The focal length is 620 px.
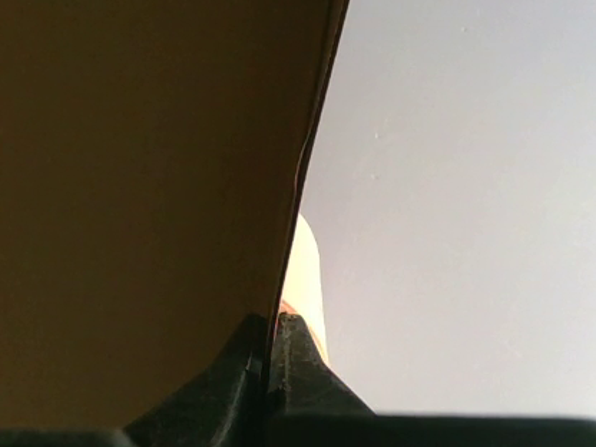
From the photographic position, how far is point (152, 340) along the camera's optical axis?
0.181 metres

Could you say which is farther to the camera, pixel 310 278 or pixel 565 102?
pixel 565 102

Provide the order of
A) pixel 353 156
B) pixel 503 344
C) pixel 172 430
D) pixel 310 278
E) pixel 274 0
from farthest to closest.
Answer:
pixel 503 344 > pixel 353 156 > pixel 310 278 > pixel 274 0 > pixel 172 430

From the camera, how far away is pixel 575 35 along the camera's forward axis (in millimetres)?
608

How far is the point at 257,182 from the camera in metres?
0.169

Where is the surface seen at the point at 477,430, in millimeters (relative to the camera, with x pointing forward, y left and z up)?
(34, -10, -11)

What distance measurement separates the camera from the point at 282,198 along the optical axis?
0.541 ft

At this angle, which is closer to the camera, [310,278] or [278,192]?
[278,192]

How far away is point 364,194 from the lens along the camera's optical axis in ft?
2.051

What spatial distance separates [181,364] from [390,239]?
1.564 ft

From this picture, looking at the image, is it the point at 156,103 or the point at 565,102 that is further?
the point at 565,102

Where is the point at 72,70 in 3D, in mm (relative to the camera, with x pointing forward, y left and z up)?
(183, 66, 44)

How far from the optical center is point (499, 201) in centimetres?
63.6

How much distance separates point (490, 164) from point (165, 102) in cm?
50.7

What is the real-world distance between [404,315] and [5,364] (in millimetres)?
509

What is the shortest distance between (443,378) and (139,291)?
55.6cm

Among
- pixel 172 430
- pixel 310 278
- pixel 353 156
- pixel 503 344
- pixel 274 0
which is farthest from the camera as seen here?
pixel 503 344

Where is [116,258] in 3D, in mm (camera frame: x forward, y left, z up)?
(181, 53, -10)

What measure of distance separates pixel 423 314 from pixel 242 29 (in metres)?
0.530

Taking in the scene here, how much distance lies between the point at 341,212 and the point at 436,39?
0.189 metres

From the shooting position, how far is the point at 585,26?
0.606 meters

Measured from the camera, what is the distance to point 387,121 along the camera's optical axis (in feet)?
2.007

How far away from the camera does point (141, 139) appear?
0.179 m
